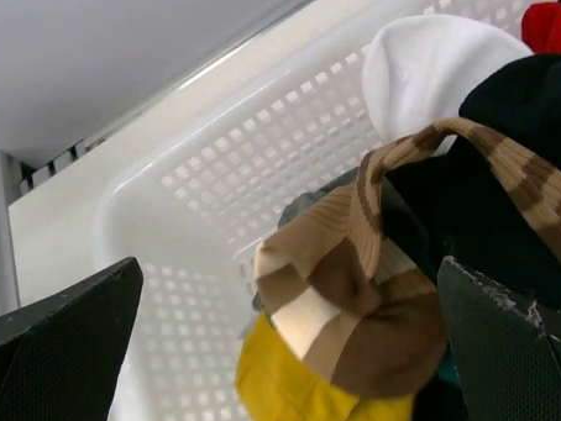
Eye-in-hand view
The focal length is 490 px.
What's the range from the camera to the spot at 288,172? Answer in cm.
33.1
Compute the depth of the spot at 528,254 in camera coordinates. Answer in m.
0.216
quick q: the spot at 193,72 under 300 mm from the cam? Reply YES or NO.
NO
